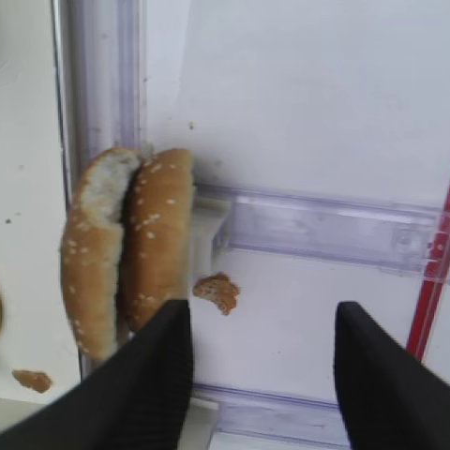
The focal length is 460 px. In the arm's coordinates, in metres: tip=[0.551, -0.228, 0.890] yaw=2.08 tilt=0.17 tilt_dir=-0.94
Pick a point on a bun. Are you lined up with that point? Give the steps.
Bun: pixel (94, 233)
Where the gripper would land: (303, 186)
Gap right in the image ≈ -0.060 m
Gap up in the image ≈ 0.011 m (measured parallel to the ground, though from here the point appears below the landing spot)
Image right, in the arm's axes = (cos(yaw), sin(yaw)) = (cos(2.08), sin(2.08)) = (-0.487, 0.873)
Image up, in the arm's axes = (-sin(yaw), cos(yaw)) = (-0.873, -0.487)
Move = gap right × image right + gap up × image up = -0.060 × (-0.487, 0.873) + 0.011 × (-0.873, -0.487) = (0.020, -0.058) m
Target = tip + move = (0.551, -0.228) + (0.020, -0.058) = (0.571, -0.286) m
Length of the move = √(0.020² + (-0.058)²) = 0.061 m
Lined up (within 0.02 m)? 0.061 ≥ 0.02, so no
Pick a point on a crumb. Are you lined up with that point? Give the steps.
Crumb: pixel (217, 288)
Where the gripper would land: (303, 186)
Gap right in the image ≈ -0.044 m
Gap up in the image ≈ -0.062 m
Image right, in the arm's axes = (cos(yaw), sin(yaw)) = (cos(2.08), sin(2.08)) = (-0.487, 0.873)
Image up, in the arm's axes = (-sin(yaw), cos(yaw)) = (-0.873, -0.487)
Move = gap right × image right + gap up × image up = -0.044 × (-0.487, 0.873) + (-0.062) × (-0.873, -0.487) = (0.076, -0.008) m
Target = tip + move = (0.551, -0.228) + (0.076, -0.008) = (0.627, -0.236) m
Length of the move = √(0.076² + (-0.008)²) = 0.076 m
Lined up (within 0.02 m)? 0.076 ≥ 0.02, so no
